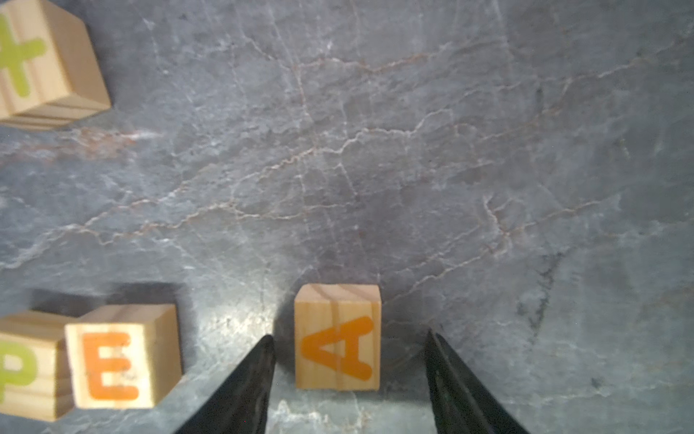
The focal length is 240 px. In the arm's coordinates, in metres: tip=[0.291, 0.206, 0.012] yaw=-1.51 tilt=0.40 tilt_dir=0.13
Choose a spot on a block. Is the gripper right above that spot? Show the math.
Block: pixel (337, 336)
Going straight down, the gripper lands at: (349, 351)
Error right in the image ≈ -0.004 m
Error up in the image ≈ 0.013 m
Image right, in the arm's axes = (cos(yaw), sin(yaw)) = (cos(-1.51), sin(-1.51)) = (0.061, -0.998)
Image up, in the arm's axes = (-sin(yaw), cos(yaw)) = (0.998, 0.061)
Move = error right × image right + error up × image up = -0.004 × (0.061, -0.998) + 0.013 × (0.998, 0.061) = (0.013, 0.005) m
New position = tip + move = (0.291, 0.206) + (0.013, 0.005) = (0.304, 0.211) m
Length of the move = √(0.013² + 0.005²) = 0.014 m
Lined up (within 0.02 m)? 0.014 < 0.02, so yes
